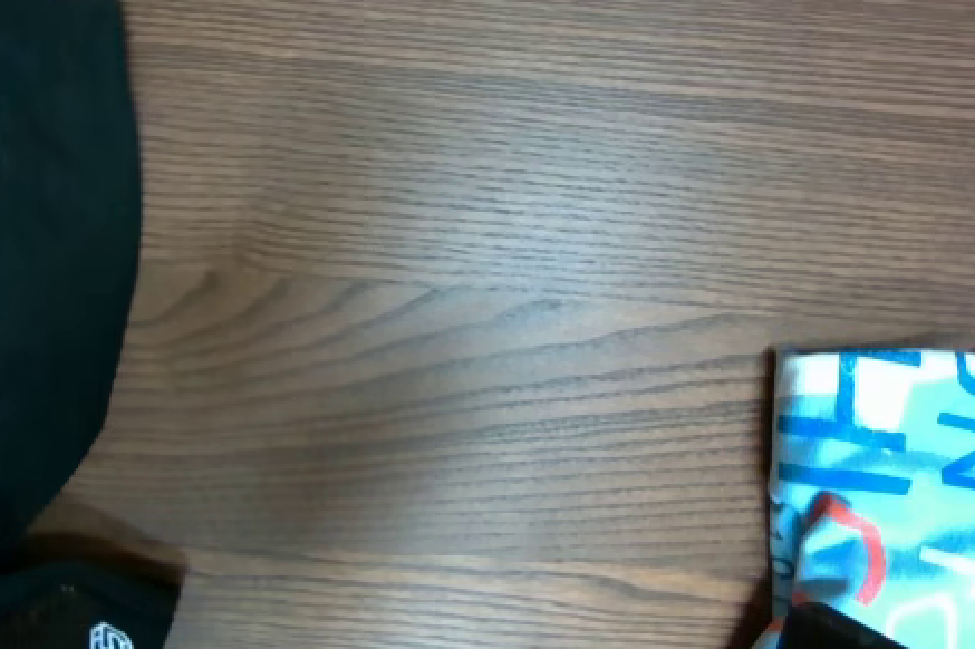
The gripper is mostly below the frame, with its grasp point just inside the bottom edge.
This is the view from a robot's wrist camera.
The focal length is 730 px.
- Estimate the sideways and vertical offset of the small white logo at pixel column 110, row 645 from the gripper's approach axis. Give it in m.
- Left by 0.140 metres / down by 0.169 metres
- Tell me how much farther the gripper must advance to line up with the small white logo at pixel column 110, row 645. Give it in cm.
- About 15.4 centimetres
